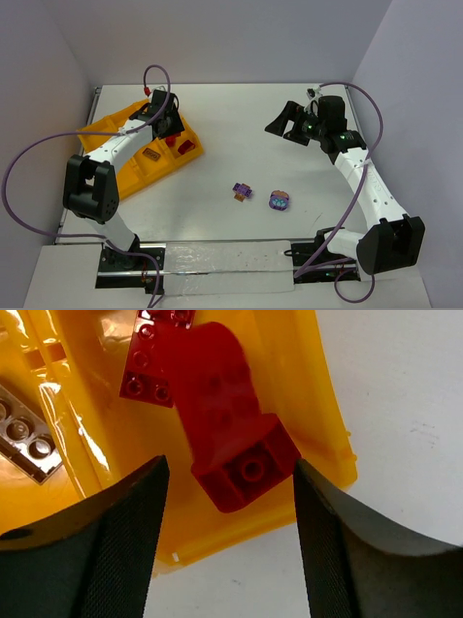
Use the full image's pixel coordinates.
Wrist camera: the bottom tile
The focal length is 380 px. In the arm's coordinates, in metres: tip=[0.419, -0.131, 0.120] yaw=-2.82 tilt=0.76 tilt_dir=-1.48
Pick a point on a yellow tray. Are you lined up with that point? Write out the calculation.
Yellow tray: at (321, 402)
Where the gripper would land if lowered vertically: (209, 432)
Error right in the picture ~ 0.052 m
Error up in the picture ~ 0.020 m
Picture right, in the arm's axes = (cos(yaw), sin(yaw)) = (cos(-2.82), sin(-2.82)) = (-0.949, -0.316)
Picture up, in the arm's axes = (-sin(yaw), cos(yaw)) = (0.316, -0.949)
Move = error right * picture right + error up * picture up = 0.052 * (-0.949, -0.316) + 0.020 * (0.316, -0.949) = (-0.043, -0.035) m
Target = tip + move = (0.419, -0.131) + (-0.043, -0.035) = (0.376, -0.166) m
Length of the move = sqrt((-0.043)**2 + (-0.035)**2) = 0.055 m
Lined up (within 0.02 m)? 0.055 >= 0.02, so no
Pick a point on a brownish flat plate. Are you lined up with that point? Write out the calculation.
Brownish flat plate: at (8, 426)
Where the gripper would land if lowered vertically: (209, 432)
Error right in the picture ~ -0.114 m
Error up in the picture ~ 0.001 m
Picture right, in the arm's axes = (cos(yaw), sin(yaw)) = (cos(-2.82), sin(-2.82)) = (-0.949, -0.316)
Picture up, in the arm's axes = (-sin(yaw), cos(yaw)) = (0.316, -0.949)
Move = error right * picture right + error up * picture up = -0.114 * (-0.949, -0.316) + 0.001 * (0.316, -0.949) = (0.109, 0.035) m
Target = tip + move = (0.419, -0.131) + (0.109, 0.035) = (0.528, -0.096) m
Length of the move = sqrt(0.109**2 + 0.035**2) = 0.114 m
Lined up (within 0.02 m)? 0.114 >= 0.02, so no
